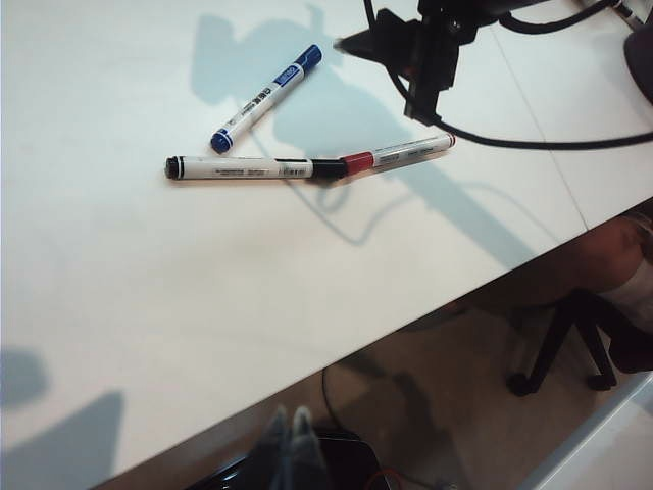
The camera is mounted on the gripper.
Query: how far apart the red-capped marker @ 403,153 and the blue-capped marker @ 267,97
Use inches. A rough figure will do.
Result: I get 5 inches.
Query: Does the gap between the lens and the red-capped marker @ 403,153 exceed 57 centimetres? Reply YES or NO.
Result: NO
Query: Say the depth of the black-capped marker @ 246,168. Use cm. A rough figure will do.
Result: It's roughly 35 centimetres from the lens.
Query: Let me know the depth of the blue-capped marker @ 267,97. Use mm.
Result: The depth is 378 millimetres.
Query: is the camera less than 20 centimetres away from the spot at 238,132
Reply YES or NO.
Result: NO
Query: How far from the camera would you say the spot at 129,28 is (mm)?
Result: The spot at 129,28 sits about 353 millimetres away.
